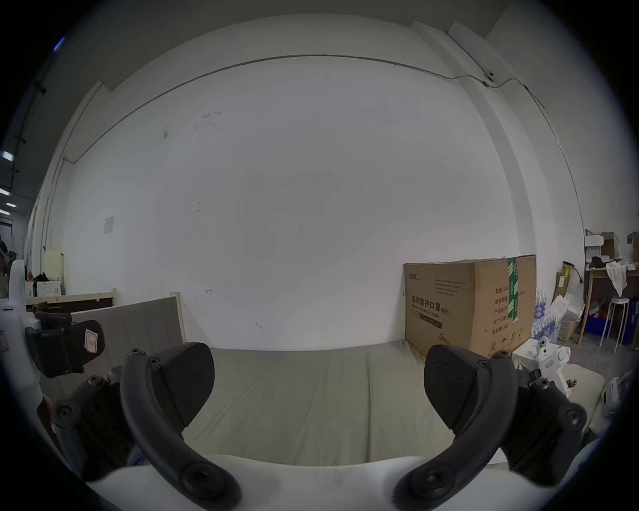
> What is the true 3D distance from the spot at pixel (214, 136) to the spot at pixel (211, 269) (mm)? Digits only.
1027
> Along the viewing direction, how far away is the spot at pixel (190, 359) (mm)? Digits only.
68
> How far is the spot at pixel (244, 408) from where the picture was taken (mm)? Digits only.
499
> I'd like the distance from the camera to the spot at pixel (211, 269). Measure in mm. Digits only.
1082
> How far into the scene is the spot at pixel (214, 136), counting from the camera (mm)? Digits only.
1134
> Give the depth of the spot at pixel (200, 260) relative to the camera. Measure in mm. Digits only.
1084
